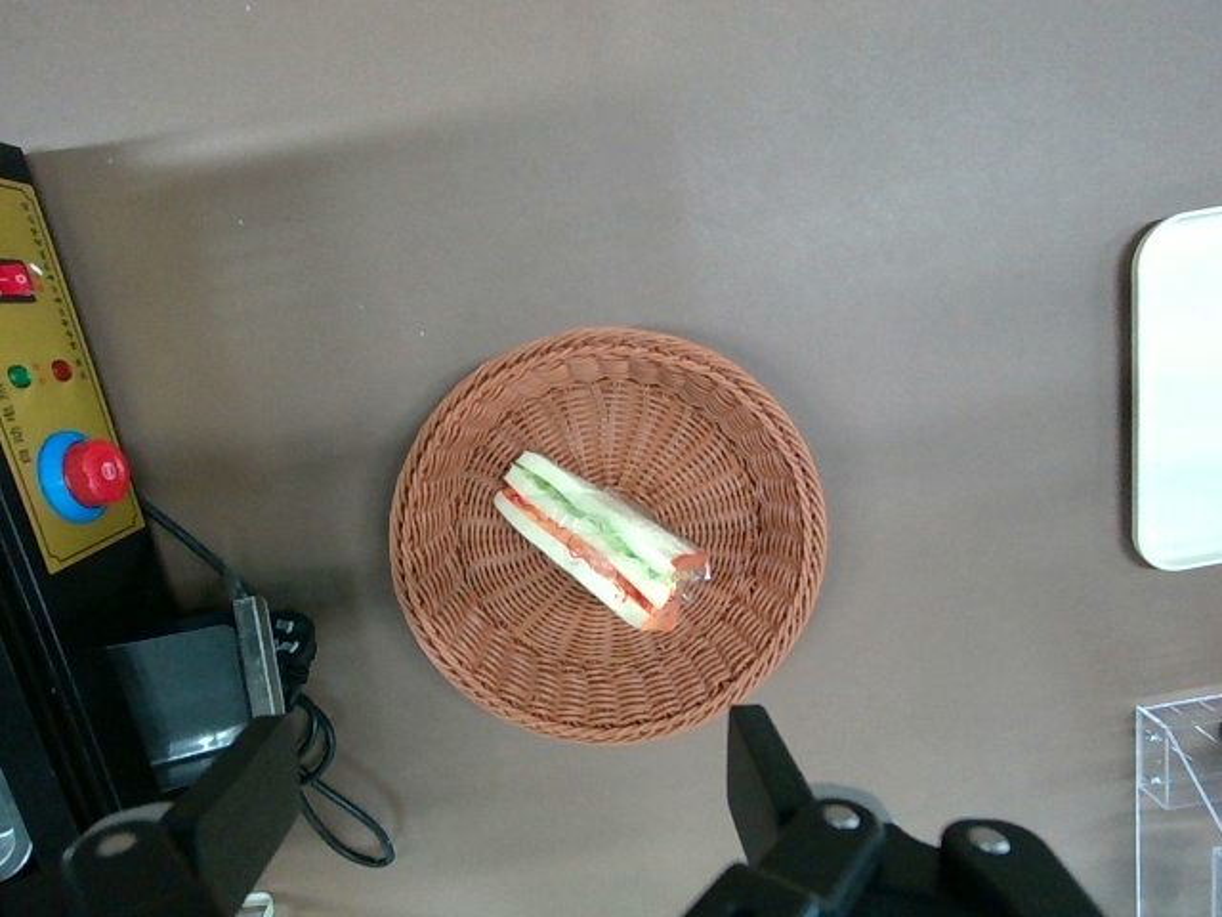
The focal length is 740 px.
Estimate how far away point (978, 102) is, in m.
0.49
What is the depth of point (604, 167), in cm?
49.4
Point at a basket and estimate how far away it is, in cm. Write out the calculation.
Location: (642, 411)
Edge pixels: (390, 535), (825, 535)
Size in pixels = 825 - 390 = 435 px
Actual size ≈ 29.0 cm
Depth = focal length * actual size / size in pixels = 740 * 29.0 / 435 = 49.3 cm
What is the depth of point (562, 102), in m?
0.48
